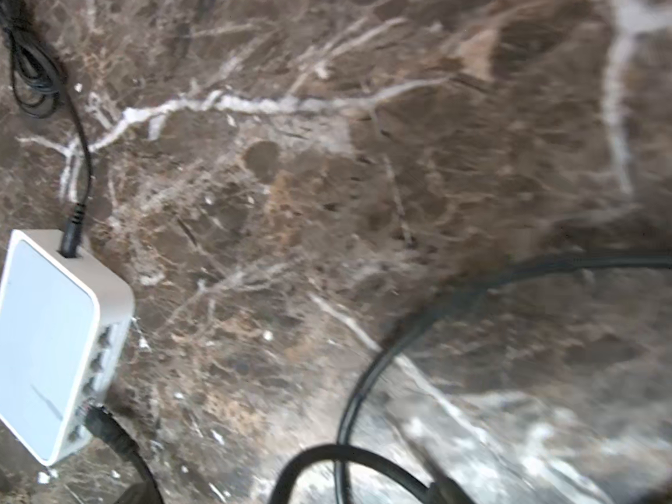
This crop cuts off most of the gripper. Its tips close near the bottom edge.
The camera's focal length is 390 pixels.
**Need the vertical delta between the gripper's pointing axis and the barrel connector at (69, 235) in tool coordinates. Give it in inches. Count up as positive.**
0.6

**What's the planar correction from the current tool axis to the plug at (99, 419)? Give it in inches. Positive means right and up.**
(-3.9, -2.5)

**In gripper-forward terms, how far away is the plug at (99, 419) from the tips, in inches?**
3.5

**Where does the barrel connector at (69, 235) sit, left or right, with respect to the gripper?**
left

